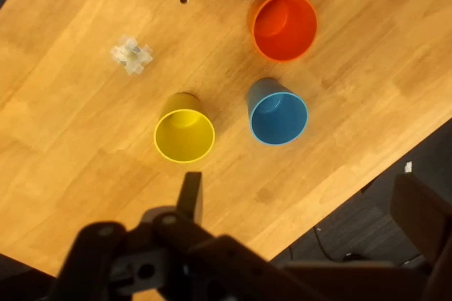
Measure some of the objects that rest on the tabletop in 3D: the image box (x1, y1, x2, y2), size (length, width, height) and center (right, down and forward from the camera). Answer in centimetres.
blue cup: [247, 78, 308, 145]; [8.2, 7.6, 8.3]; [6.7, -6.1, 49.6] cm

